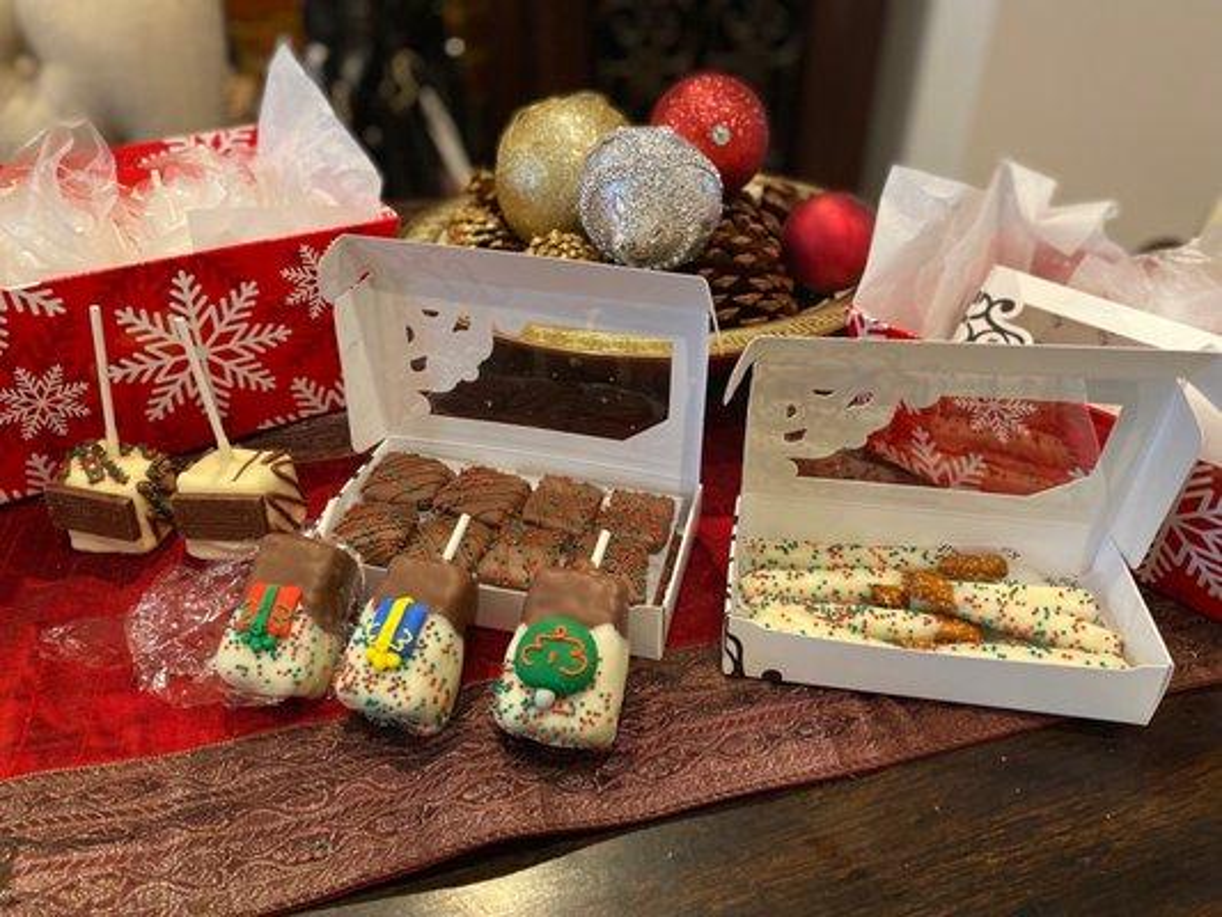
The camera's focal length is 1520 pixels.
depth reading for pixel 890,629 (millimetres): 660
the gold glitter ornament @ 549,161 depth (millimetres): 809
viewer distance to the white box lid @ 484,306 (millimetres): 714
